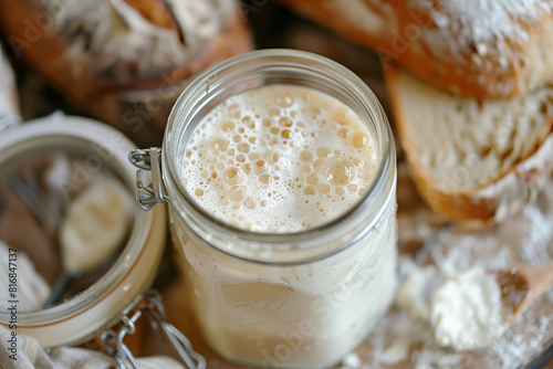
the metal wire clasp seen at 155,177 end-to-end length: 2.5 cm
the jar rim seen at 258,64 grip opening: 9.5 cm
3D distance between the jar rim seen at 258,64 and the metal wire clasp seen at 155,177: 6.7 cm
the metal wire clasp seen at 155,177 depth (from camera): 37.9 cm
